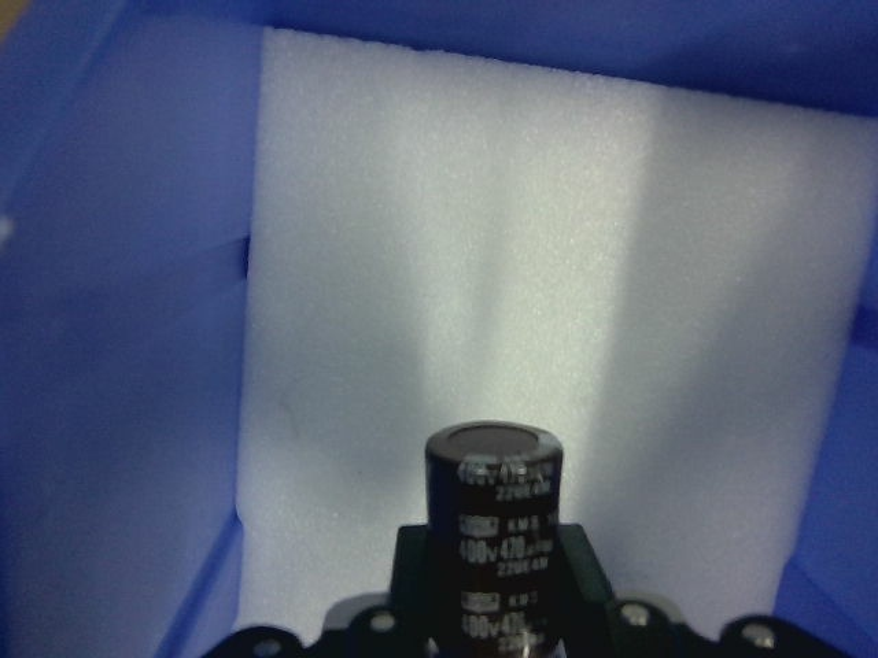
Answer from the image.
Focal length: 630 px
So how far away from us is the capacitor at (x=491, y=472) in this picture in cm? about 13.2 centimeters
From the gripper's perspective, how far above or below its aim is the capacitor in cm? 3.2 centimeters up
